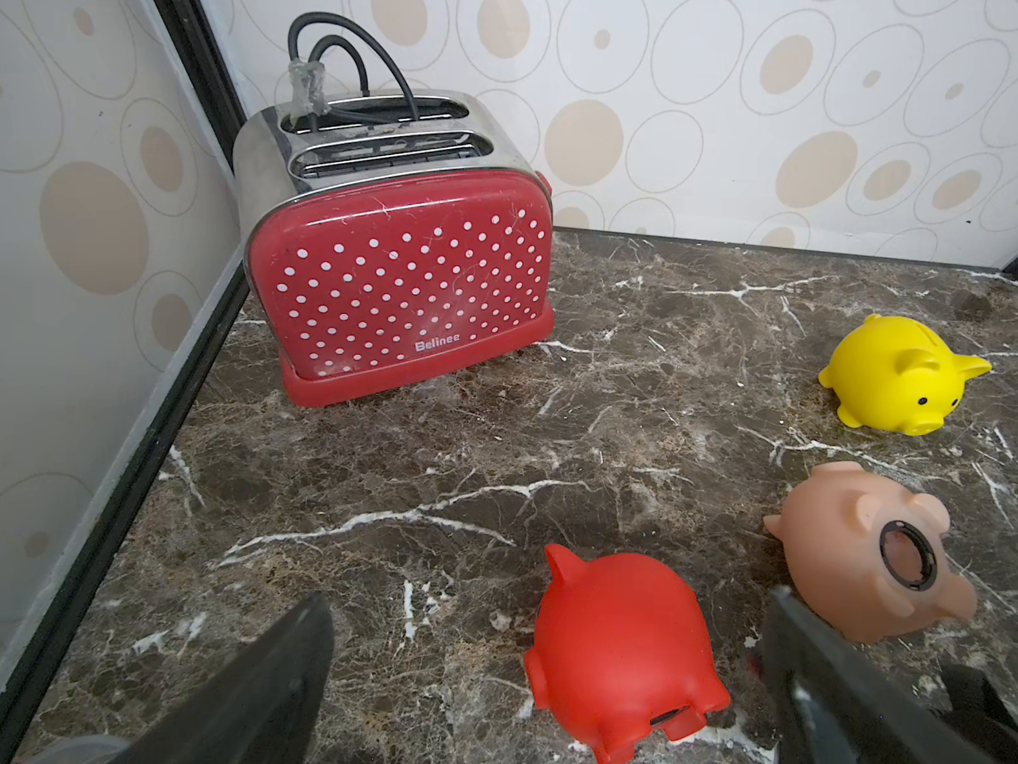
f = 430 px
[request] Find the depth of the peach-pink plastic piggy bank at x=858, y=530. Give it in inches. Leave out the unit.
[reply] 12.0
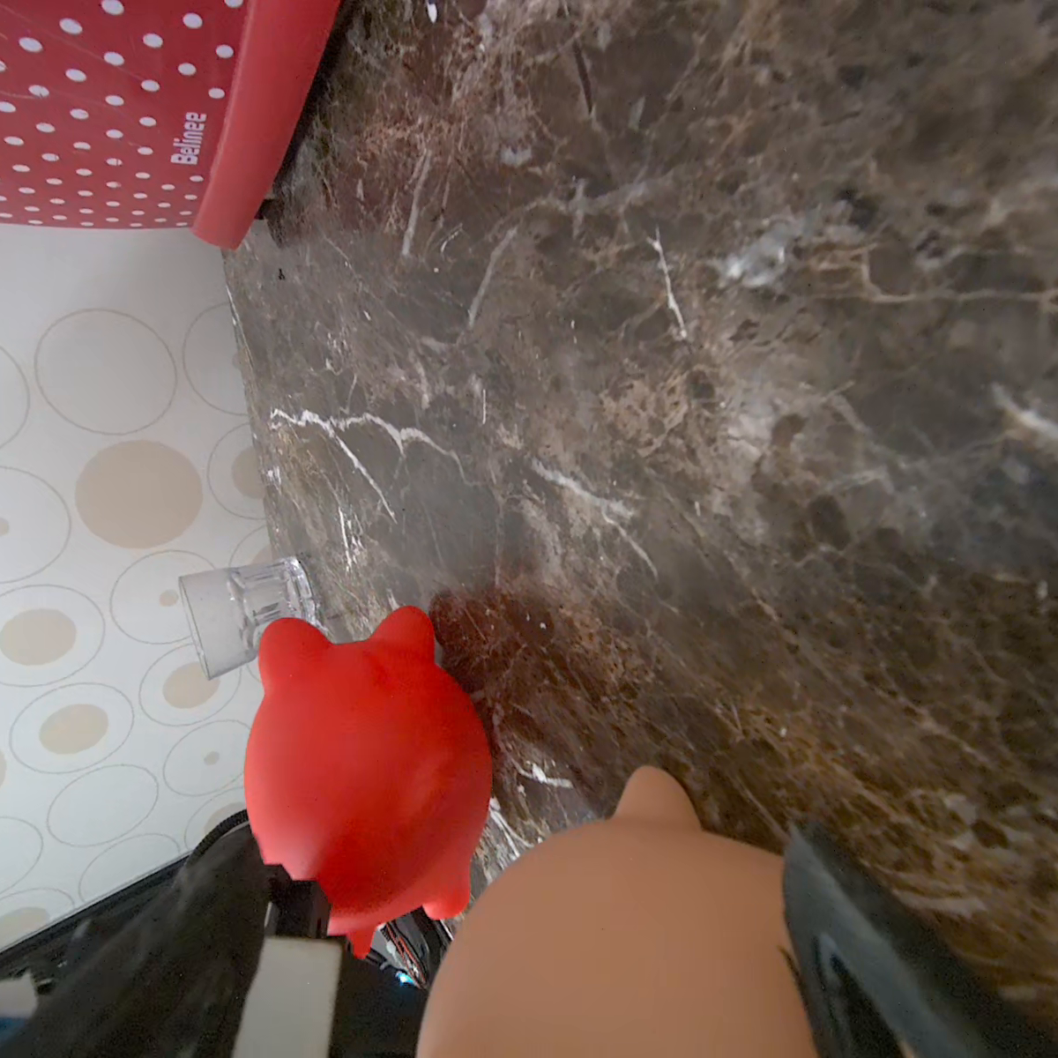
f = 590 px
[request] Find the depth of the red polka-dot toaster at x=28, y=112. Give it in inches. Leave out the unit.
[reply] 9.1
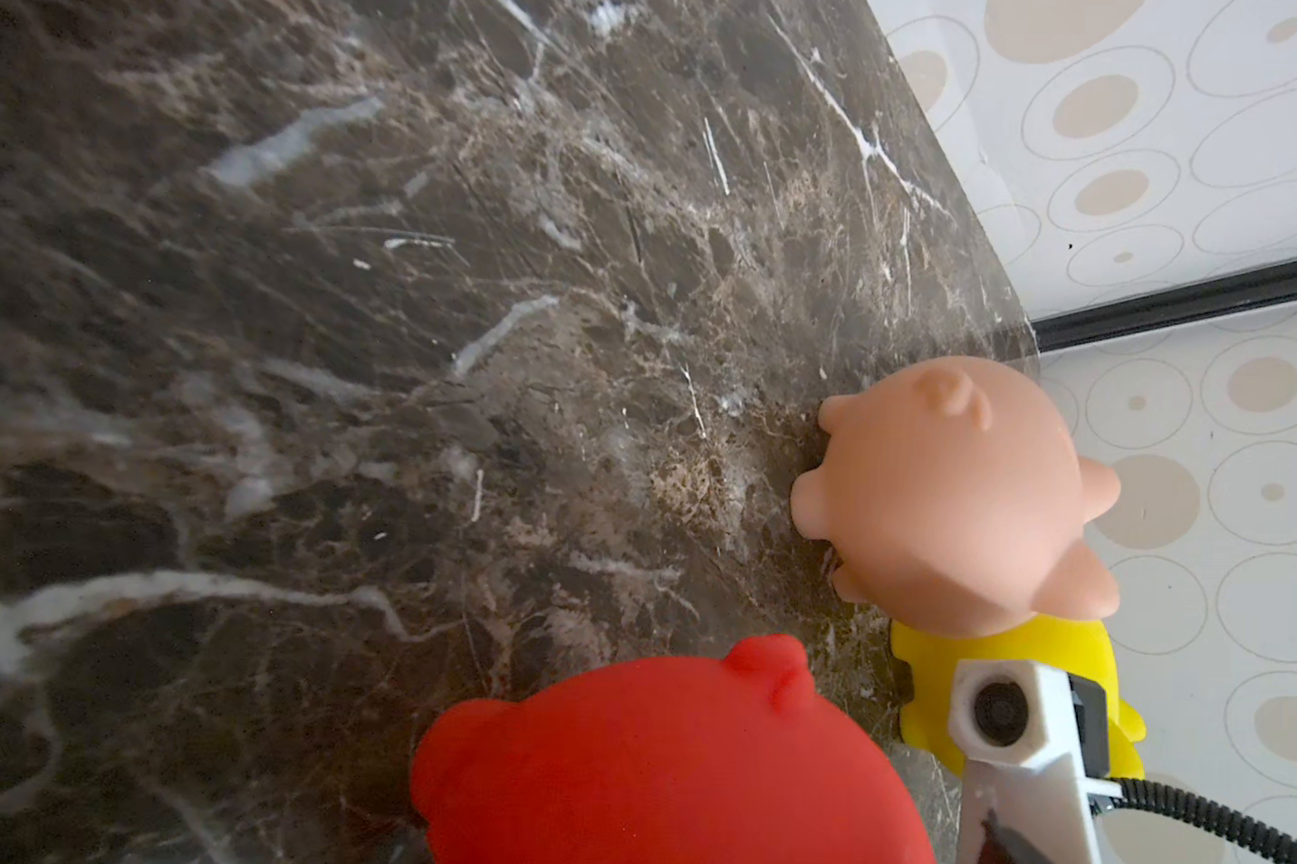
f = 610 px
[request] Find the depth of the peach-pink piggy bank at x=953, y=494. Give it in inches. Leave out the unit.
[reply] 8.8
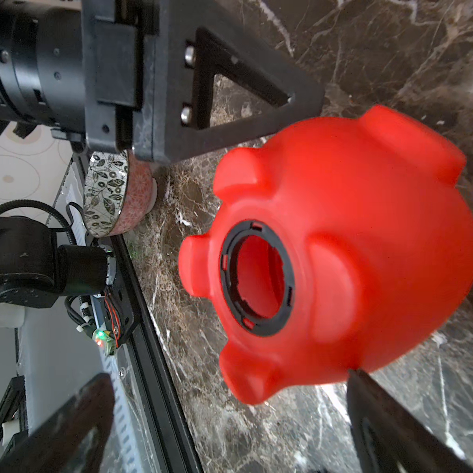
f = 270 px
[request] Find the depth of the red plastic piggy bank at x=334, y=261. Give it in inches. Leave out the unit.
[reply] 3.0
